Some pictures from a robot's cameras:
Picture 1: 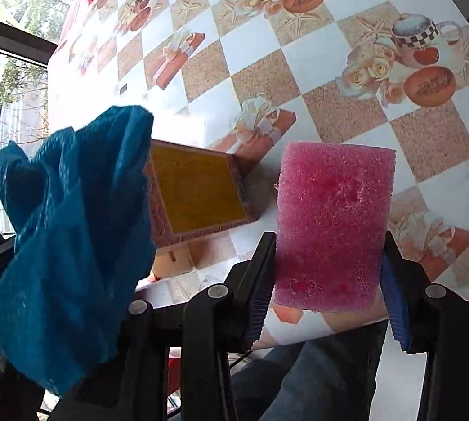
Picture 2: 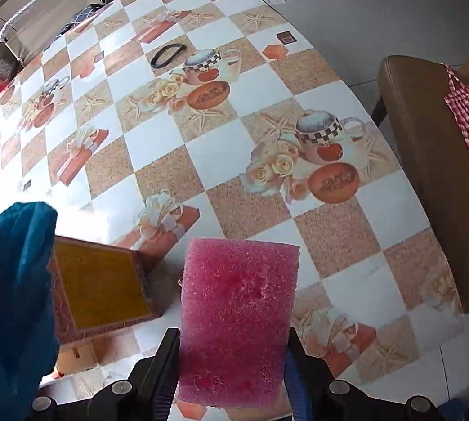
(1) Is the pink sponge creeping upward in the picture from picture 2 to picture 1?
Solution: Yes
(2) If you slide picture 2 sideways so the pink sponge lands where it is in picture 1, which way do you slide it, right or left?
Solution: Right
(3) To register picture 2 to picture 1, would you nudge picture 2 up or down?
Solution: Up
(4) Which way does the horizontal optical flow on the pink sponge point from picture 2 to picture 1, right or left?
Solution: Right
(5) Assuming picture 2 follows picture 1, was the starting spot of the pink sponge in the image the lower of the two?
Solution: No
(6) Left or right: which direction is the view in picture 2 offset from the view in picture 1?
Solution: Right
